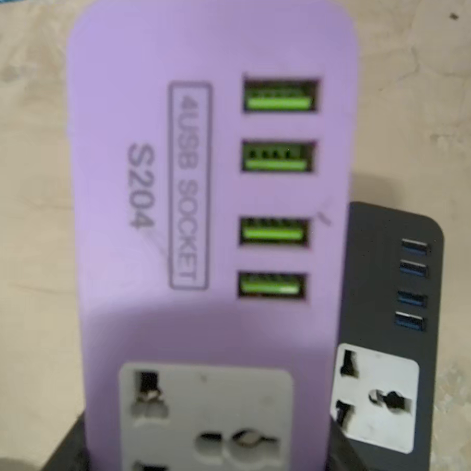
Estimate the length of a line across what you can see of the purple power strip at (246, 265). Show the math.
Real size ~ 4.6 cm
Edge pixels: (77, 265), (342, 265)
Apparent size = 342 - 77 = 265 px
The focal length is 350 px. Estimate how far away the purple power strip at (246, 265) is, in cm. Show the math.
Distance from the camera = focal length * real size / apparent size = 350 * 4.6 / 265 = 6.1 cm
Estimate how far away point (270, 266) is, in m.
0.060
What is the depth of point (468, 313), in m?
0.184
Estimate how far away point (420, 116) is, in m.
0.214
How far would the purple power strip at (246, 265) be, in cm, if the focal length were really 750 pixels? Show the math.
Distance from the camera = focal length * real size / apparent size = 750 * 4.6 / 265 = 13.0 cm
